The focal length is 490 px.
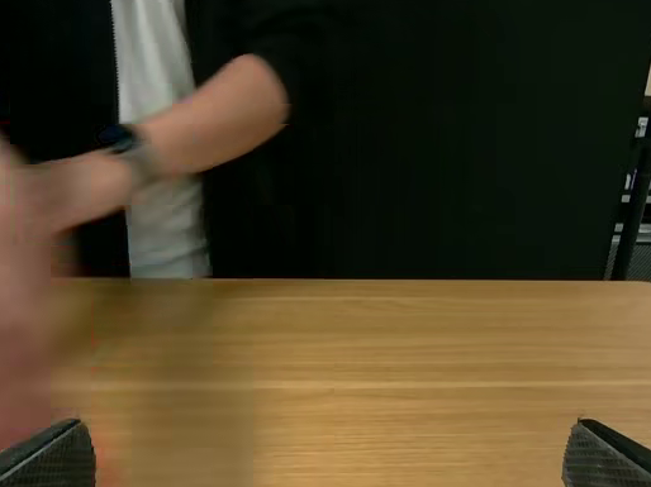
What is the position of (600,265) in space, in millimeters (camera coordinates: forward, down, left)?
(1014, 45, -573)

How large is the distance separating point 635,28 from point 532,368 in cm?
73.6

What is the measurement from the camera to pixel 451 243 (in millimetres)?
936

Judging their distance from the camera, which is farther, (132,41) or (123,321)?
(132,41)

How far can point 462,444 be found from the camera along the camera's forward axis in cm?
36.1

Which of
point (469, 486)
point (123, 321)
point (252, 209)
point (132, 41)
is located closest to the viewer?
point (469, 486)

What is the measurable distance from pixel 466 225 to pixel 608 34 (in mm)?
407

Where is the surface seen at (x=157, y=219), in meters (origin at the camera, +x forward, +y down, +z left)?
(0.654, -0.032, 0.222)

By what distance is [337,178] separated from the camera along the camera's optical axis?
831 millimetres

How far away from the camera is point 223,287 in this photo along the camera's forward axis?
2.033ft

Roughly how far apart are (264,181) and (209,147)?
0.191 metres

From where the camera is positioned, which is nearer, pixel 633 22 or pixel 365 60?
pixel 365 60

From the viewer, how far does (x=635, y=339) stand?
0.511 m

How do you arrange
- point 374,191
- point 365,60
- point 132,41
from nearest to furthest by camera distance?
point 132,41 → point 365,60 → point 374,191

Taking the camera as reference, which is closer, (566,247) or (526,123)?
(526,123)

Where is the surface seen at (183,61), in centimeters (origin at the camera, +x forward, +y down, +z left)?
(60.4, -22.1, 17.2)

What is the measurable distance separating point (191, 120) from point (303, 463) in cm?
33.6

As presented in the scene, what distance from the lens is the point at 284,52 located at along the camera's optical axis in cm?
57.5

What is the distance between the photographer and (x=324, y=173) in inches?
32.17

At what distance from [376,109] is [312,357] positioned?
497 mm

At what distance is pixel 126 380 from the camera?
43.3cm

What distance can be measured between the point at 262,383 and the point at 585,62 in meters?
0.810

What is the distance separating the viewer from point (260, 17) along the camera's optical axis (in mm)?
580
